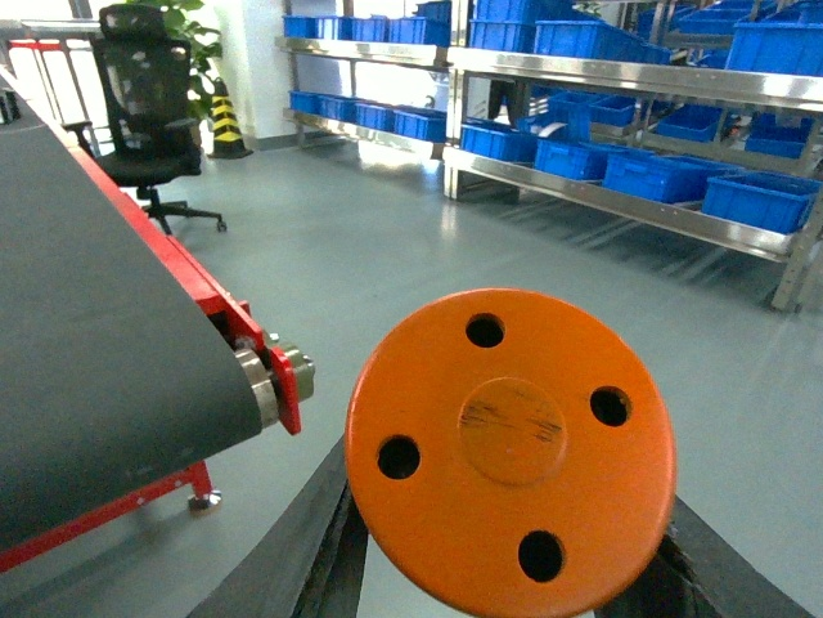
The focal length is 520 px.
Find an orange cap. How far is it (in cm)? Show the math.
Pixel: (511, 444)
Opposite edges: (346, 453), (674, 453)
Size in pixels = 674 - 346 = 328 px
True size ≈ 4.3 cm
Distance from the camera = focal length × true size / size in pixels = 520 × 4.3 / 328 = 6.8 cm
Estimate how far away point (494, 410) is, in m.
0.068
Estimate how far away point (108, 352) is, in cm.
49.7
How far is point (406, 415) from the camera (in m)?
0.069
